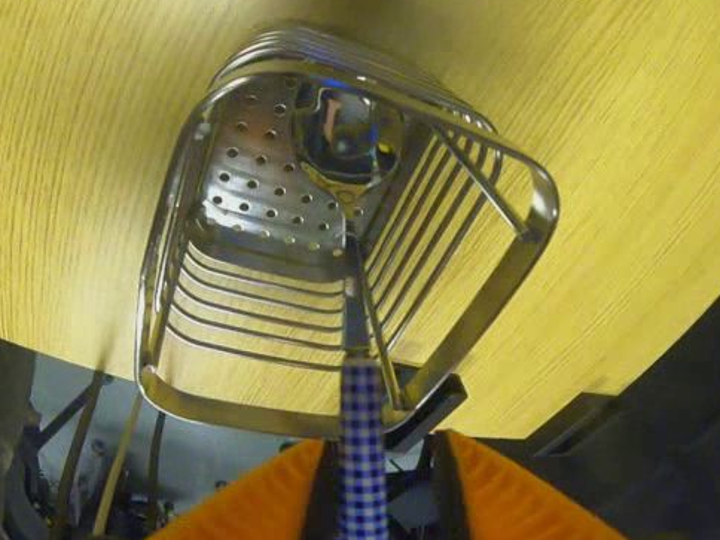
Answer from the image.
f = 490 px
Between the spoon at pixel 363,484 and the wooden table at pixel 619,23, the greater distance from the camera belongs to the wooden table.
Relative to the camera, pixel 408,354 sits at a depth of 0.28 meters.
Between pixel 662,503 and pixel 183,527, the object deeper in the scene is pixel 662,503.
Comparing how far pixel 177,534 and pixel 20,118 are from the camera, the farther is pixel 20,118.
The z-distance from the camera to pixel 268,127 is 0.17 meters.
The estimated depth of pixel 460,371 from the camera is 0.30 meters.
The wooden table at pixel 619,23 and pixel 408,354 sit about 0.23 meters from each other.
